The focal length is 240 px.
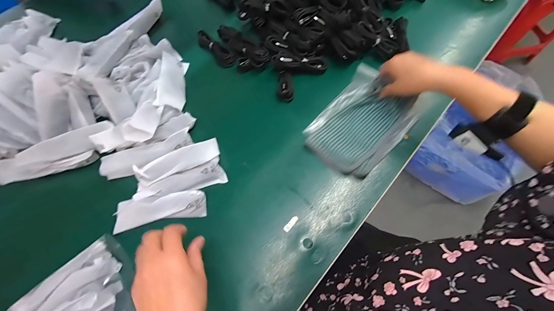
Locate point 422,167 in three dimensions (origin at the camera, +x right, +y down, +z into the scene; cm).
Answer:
(63.1, 5.4, 104.2)

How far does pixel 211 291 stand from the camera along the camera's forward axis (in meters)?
0.425

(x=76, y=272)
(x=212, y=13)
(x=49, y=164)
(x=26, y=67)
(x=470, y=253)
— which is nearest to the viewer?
(x=470, y=253)

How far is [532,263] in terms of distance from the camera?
0.591ft

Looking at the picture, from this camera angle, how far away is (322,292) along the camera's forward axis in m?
0.361

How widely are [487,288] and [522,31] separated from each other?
176.2 cm

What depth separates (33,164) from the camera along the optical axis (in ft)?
1.342

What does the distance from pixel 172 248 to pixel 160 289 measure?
0.138 feet

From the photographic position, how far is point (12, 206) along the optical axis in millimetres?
566

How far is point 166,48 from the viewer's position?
53.0cm

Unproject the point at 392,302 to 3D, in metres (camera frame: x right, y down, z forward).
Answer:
(0.106, 0.136, 0.222)

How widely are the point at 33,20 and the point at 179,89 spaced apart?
17.47 inches

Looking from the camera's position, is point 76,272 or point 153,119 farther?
point 153,119

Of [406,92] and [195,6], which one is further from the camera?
[195,6]

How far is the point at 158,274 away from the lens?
0.245m

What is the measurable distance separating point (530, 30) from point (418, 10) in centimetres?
116.5

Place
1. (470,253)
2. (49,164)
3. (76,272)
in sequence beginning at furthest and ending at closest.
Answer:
(49,164)
(76,272)
(470,253)

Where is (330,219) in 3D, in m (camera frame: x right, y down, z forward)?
(0.087, 0.104, 0.393)

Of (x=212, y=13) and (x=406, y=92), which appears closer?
(x=406, y=92)

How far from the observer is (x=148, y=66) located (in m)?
0.512

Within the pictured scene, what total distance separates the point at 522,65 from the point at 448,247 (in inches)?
75.84

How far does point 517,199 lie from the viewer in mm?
287

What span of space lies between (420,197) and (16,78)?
1414 mm
